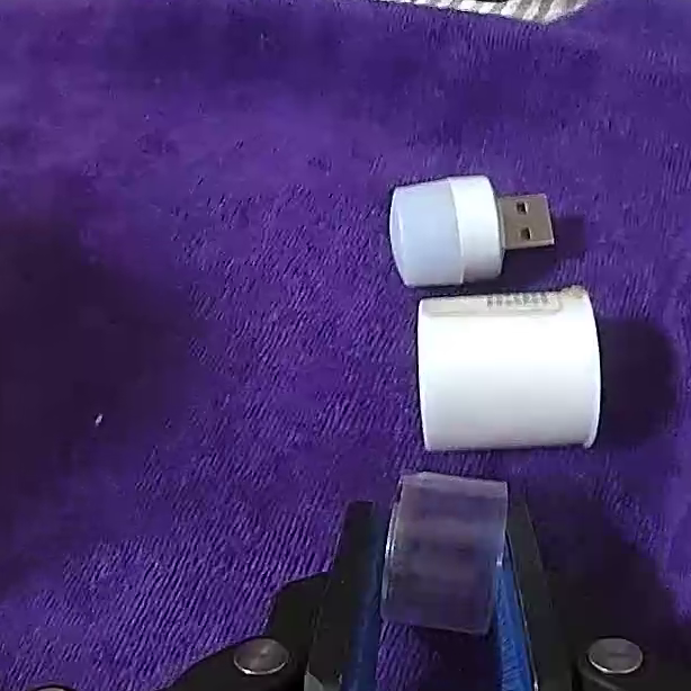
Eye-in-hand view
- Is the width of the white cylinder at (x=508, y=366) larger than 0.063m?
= no
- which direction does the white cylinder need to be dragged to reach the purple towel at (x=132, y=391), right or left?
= left
